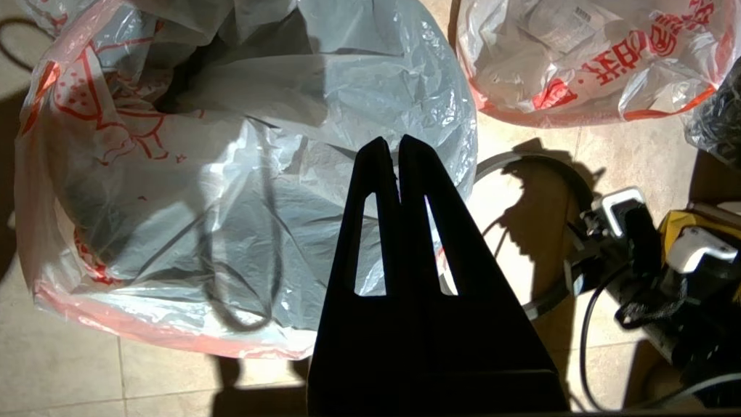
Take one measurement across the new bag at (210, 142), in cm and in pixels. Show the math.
Physical size ≈ 26.3 cm
Edges: (15, 141), (477, 145)
Size in the image = sqrt((477 - 15)^2 + (145 - 141)^2) = 462 px
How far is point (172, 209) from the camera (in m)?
0.32
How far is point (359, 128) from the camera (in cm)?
31.8
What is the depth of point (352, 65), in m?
0.30
